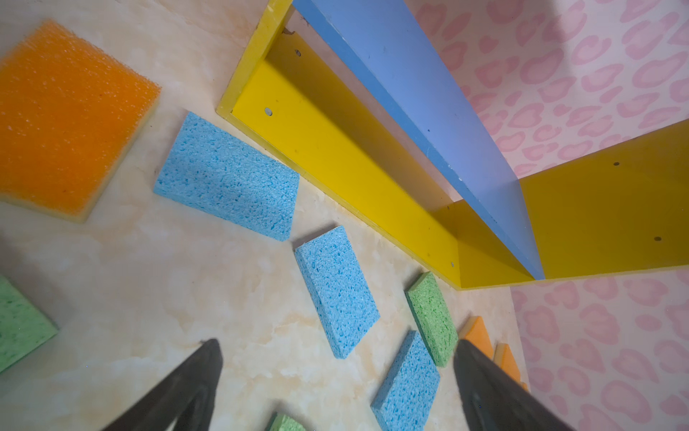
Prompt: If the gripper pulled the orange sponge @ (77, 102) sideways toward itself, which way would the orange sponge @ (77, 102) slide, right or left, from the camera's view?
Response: right

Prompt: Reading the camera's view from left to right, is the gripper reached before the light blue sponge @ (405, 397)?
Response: yes

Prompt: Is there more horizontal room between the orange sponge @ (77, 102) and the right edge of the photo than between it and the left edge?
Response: yes

